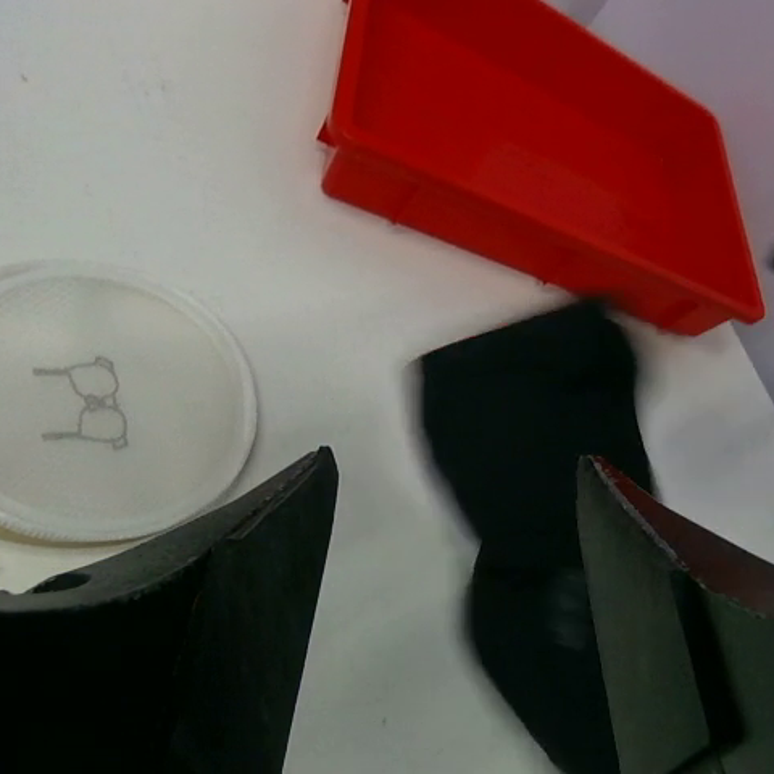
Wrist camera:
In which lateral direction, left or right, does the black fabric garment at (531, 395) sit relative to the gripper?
The black fabric garment at (531, 395)? right.
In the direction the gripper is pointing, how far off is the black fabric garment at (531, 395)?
Looks like 9.5 inches.
